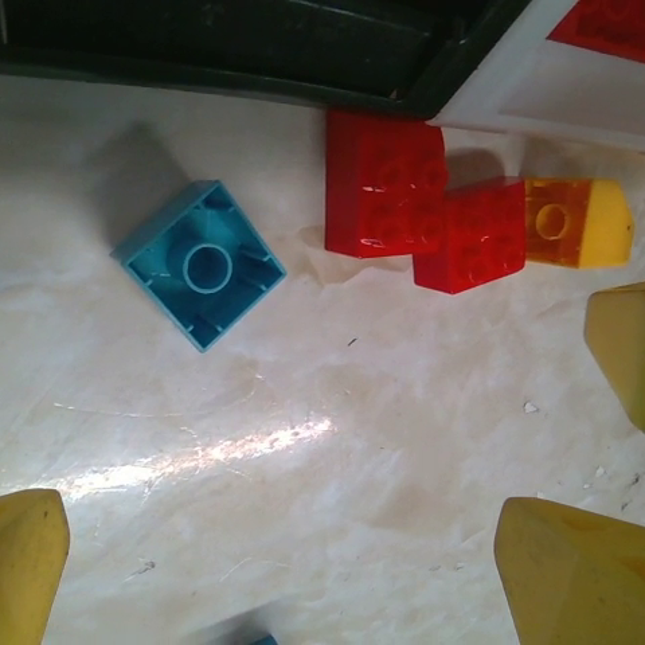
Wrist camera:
[INFO] planar fingertip move to the light blue brick at [200, 265]: Left 2.2 cm; up 2.5 cm.
[INFO] Gripper-view vertical move to the black bin at [194, 54]: Up.
[INFO] lateral correction for the black bin at [194, 54]: Left 1.9 cm.
[INFO] TCP to the light blue brick at [200, 265] along tool axis: 6.3 cm.
[INFO] the black bin at [194, 54] forward distance from tips along the gripper's pointing direction: 5.4 cm.
